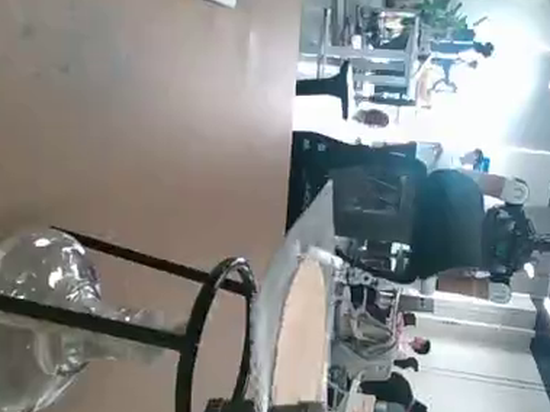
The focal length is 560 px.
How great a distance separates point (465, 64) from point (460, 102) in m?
0.400

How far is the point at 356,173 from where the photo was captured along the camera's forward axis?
1.897 m

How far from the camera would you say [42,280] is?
0.764 feet

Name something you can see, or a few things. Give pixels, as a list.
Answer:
- ring (190, 369)
- clear glass flask (7, 319)

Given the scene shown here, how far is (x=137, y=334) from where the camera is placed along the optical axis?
0.629 ft

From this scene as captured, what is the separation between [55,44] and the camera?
0.303 meters

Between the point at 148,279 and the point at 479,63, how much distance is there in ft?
21.033

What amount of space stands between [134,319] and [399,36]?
6.083m

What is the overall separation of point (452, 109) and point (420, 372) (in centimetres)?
299.1

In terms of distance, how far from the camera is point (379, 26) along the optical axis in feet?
19.874

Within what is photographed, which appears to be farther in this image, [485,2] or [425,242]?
[485,2]

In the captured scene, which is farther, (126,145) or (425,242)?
(425,242)

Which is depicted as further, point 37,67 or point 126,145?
point 126,145

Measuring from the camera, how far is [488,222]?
2.117 m

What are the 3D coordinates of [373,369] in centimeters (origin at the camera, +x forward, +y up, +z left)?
(475.7, -142.4, -86.1)

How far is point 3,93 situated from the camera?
0.269 metres

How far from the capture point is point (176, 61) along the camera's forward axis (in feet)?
1.442

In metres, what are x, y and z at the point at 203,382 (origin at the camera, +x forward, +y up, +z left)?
(0.565, -0.181, 0.072)
